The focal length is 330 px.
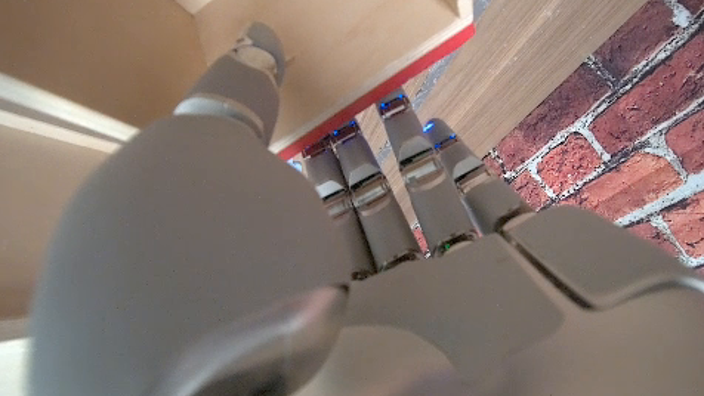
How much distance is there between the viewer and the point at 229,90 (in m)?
0.088

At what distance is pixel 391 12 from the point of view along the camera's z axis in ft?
0.440

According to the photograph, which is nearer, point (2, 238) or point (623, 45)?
point (2, 238)

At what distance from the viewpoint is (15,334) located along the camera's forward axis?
5.05 inches

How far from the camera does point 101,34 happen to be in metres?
0.107

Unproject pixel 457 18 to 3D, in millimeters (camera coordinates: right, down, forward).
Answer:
(41, -64, 122)

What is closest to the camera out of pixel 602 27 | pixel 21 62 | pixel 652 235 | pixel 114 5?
pixel 21 62

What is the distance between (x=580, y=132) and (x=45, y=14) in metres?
0.549

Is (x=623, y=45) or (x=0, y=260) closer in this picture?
(x=0, y=260)

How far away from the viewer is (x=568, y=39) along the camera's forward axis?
1.140ft

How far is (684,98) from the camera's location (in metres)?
0.346

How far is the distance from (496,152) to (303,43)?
0.506 metres

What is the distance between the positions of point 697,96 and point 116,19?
523 mm

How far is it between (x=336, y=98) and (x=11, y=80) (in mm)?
88

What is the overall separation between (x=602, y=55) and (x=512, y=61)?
17.5 cm

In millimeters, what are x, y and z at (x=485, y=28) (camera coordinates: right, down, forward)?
(117, -136, 273)

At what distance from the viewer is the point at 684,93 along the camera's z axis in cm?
34.6

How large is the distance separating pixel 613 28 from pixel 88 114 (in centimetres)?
50.9

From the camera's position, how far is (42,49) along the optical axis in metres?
0.086

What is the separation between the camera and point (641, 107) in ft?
1.256

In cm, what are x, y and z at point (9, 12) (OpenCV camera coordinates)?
(-7.8, -3.9, 8.2)

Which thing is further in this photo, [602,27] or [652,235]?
[652,235]

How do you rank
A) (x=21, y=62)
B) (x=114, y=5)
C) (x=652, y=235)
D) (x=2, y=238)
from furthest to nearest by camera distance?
(x=652, y=235), (x=2, y=238), (x=114, y=5), (x=21, y=62)
